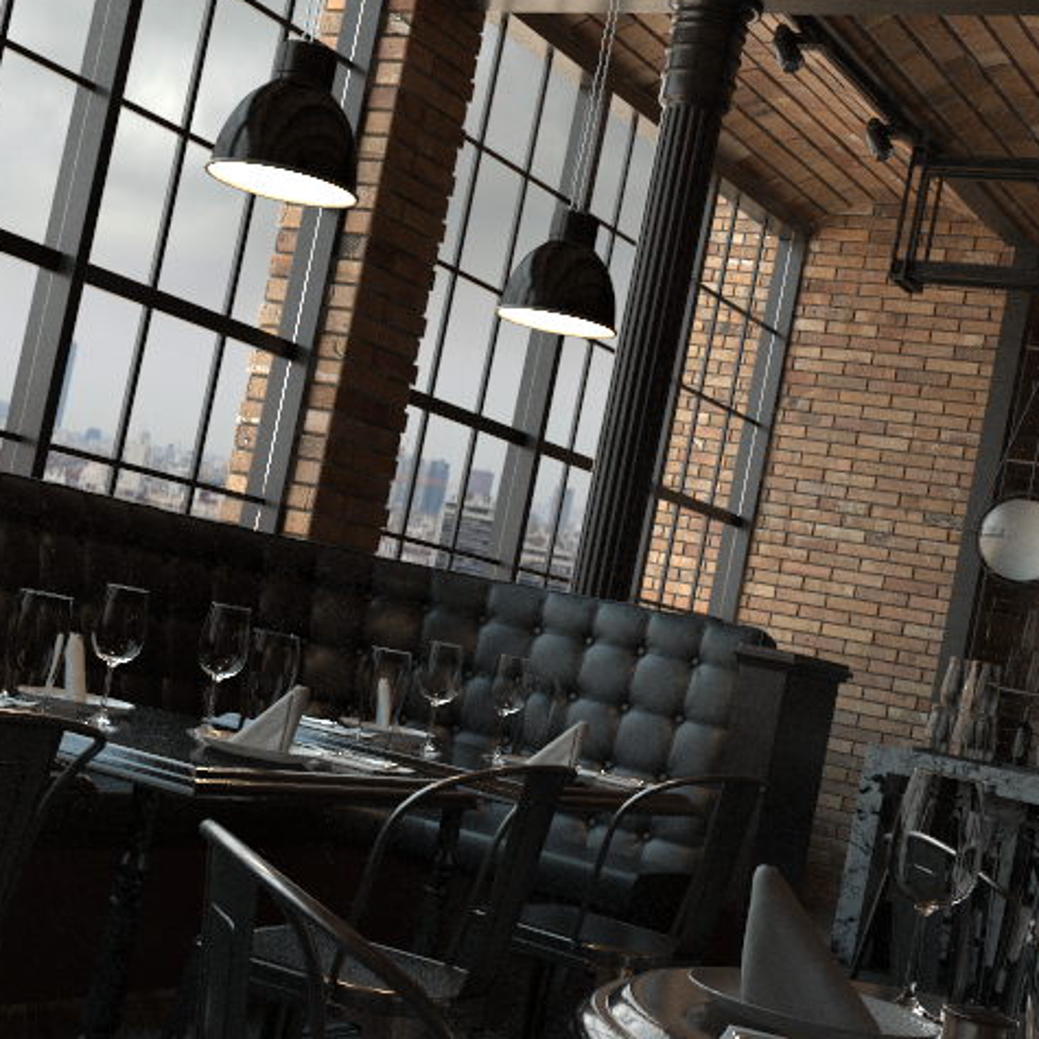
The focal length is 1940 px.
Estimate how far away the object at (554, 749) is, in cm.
438.8
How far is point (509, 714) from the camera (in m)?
4.532
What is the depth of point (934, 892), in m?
1.893
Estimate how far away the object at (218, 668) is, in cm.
362.3
